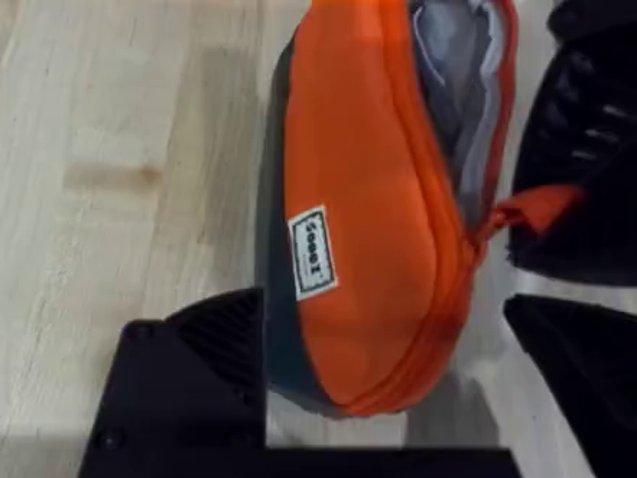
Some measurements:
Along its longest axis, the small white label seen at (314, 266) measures 0.036 meters.
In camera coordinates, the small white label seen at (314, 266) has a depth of 0.218 meters.
